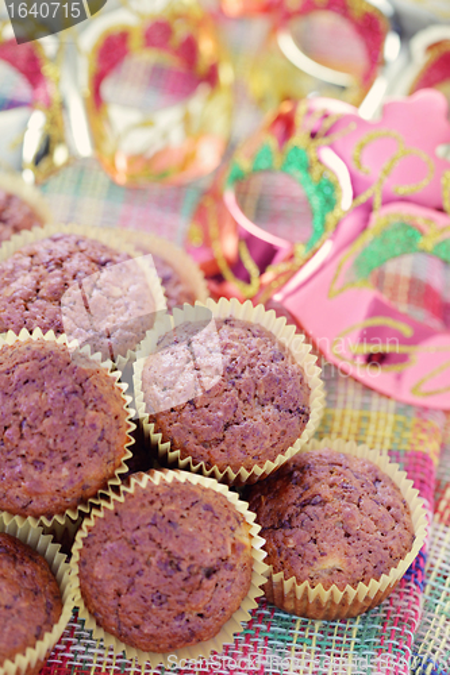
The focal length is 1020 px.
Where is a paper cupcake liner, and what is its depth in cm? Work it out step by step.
Location: (235, 617)
Opposite edges: (161, 471), (185, 658)
Size in pixels = sqrt((185 - 161)**2 + (658 - 471)**2) = 189 px
Real size ~ 6.8 cm
Depth = focal length * real size / size in pixels = 1020 * 6.8 / 189 = 36.7 cm
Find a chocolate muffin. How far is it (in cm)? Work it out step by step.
Location: (166, 566)
Opposite edges: (95, 617), (239, 513)
Size in pixels = sqrt((239 - 95)**2 + (617 - 513)**2) = 178 px
Real size ~ 6.1 cm
Depth = focal length * real size / size in pixels = 1020 * 6.1 / 178 = 35.0 cm
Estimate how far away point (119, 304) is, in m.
0.393
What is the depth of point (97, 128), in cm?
54.3
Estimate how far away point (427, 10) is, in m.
0.515
